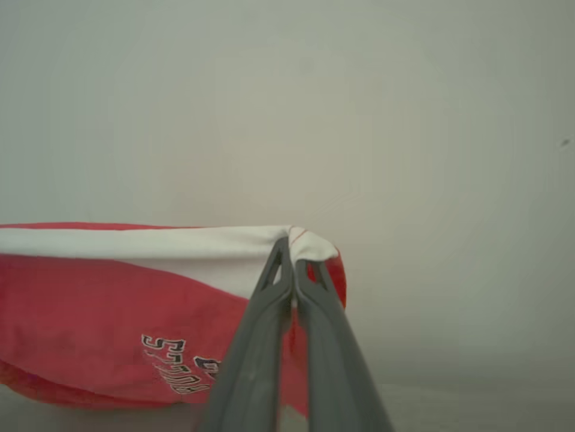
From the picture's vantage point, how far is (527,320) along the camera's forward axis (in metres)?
0.331

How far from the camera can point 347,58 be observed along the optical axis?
12.90 inches

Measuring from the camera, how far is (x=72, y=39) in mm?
440

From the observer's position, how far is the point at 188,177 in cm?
43.6

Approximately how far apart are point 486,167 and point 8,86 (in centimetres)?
72.5

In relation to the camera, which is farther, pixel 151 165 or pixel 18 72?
pixel 18 72

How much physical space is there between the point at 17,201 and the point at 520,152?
2.682ft

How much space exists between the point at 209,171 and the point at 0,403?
359mm

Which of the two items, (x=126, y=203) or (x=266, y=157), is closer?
(x=266, y=157)

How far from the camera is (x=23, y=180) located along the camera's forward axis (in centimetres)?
56.1

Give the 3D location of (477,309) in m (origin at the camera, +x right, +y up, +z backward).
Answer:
(0.241, -0.118, -0.349)

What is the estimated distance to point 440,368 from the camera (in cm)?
38.6

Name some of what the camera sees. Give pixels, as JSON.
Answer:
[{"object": "red garment", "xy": [72, 300]}]

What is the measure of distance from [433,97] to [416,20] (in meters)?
0.076

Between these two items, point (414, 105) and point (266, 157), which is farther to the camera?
point (266, 157)

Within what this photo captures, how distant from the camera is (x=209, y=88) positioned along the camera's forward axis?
38.9 cm

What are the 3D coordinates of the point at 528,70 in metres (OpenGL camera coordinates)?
(0.235, 0.143, -0.276)

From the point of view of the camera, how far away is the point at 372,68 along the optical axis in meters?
0.322
